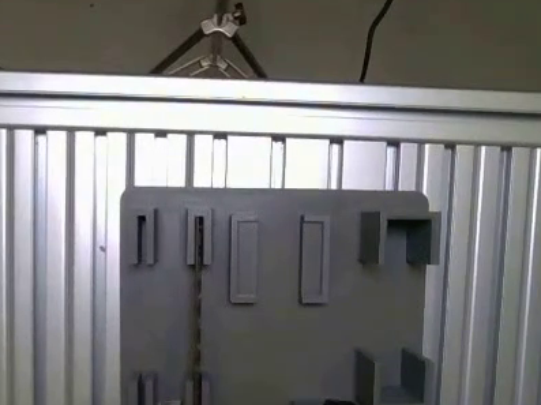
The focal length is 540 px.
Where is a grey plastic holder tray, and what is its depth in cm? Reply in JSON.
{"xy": [314, 274], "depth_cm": 35.5}
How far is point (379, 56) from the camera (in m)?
1.10
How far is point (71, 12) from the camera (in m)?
1.06
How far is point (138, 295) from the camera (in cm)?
35.7
